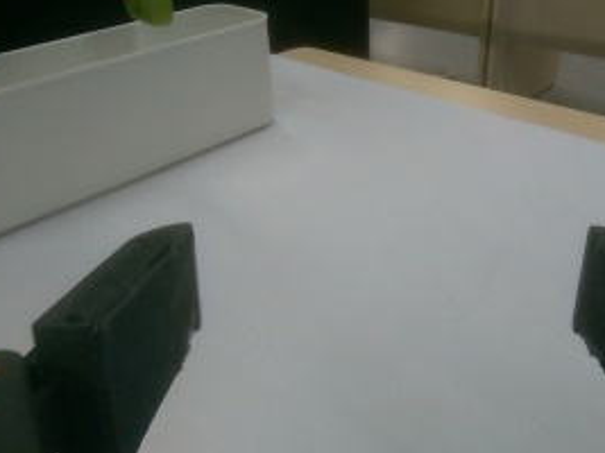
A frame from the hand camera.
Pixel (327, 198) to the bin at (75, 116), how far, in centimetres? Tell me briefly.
Roughly 18.2 cm.
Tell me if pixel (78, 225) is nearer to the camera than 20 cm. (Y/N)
N.
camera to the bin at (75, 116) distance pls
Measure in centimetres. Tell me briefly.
Looks like 34.9 cm.
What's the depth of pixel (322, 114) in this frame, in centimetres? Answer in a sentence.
Its depth is about 46.7 cm.
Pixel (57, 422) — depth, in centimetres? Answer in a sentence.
I'd say 6.7 cm.
